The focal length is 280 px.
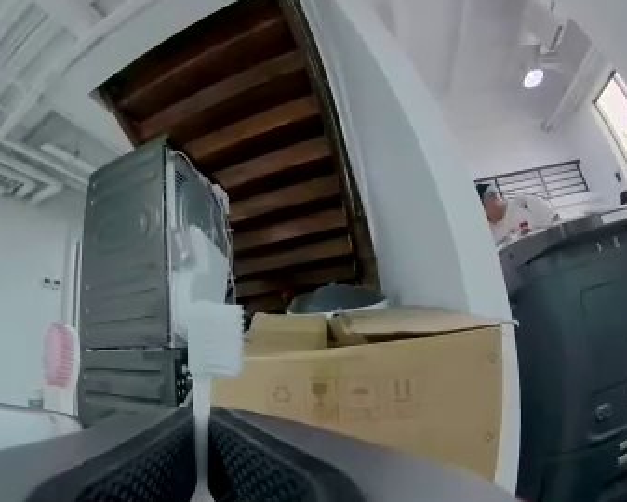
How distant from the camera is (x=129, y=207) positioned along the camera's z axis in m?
0.934

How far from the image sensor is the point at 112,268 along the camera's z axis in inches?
34.57

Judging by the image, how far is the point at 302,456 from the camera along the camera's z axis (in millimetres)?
70

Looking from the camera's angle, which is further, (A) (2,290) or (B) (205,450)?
(A) (2,290)

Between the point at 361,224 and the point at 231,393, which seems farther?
the point at 361,224

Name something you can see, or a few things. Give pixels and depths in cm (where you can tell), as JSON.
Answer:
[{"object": "white toothbrush", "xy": [209, 341]}, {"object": "box", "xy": [391, 382], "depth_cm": 42.0}]

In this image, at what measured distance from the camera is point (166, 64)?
4.625 feet

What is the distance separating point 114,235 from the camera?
0.914 meters

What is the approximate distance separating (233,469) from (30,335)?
111.31 inches

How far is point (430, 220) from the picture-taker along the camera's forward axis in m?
0.846

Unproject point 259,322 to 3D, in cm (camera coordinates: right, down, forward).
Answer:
(-18.6, 26.1, 99.8)

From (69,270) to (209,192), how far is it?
6.838 ft

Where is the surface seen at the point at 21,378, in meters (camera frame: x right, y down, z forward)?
(-2.324, 1.107, 1.348)

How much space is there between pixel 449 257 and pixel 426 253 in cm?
21.2

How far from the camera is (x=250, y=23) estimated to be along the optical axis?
1.367 metres

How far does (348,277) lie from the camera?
2.661 m

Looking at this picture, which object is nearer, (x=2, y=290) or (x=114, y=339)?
(x=114, y=339)

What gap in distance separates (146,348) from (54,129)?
2111 millimetres
